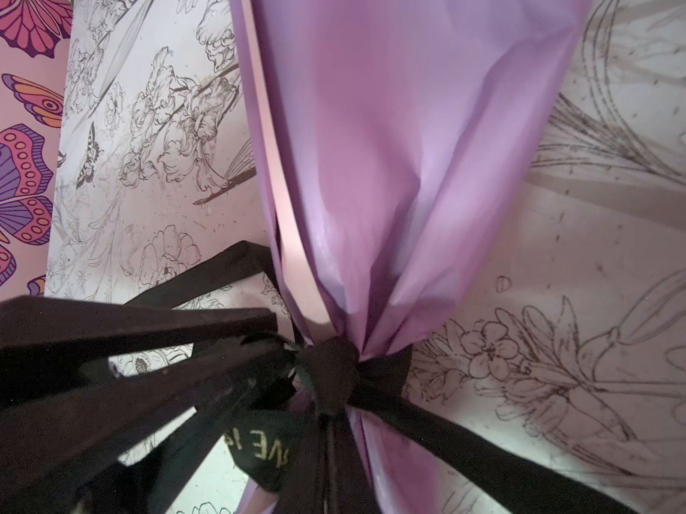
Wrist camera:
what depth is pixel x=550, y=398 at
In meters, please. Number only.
0.116
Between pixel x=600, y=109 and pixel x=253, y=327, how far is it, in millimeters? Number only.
149
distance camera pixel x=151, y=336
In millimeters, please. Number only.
86
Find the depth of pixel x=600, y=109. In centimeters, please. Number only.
11.2
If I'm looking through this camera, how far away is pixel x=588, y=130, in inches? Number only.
4.5
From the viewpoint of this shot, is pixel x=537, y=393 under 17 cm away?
yes
